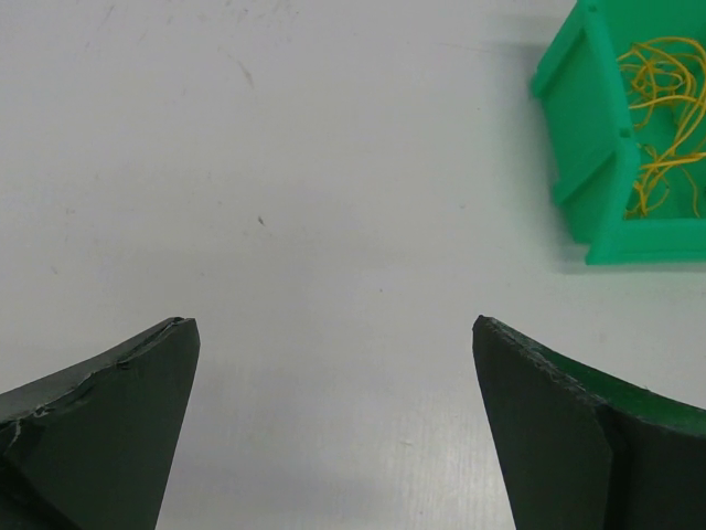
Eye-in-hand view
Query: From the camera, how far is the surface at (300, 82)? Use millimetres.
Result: 366 mm
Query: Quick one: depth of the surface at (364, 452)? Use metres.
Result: 0.272 m
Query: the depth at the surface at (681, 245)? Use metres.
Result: 0.293 m
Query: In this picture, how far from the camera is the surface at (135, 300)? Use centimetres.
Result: 29.3 cm
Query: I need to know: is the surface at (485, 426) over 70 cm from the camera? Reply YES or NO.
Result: NO
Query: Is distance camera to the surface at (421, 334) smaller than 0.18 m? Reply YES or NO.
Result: NO
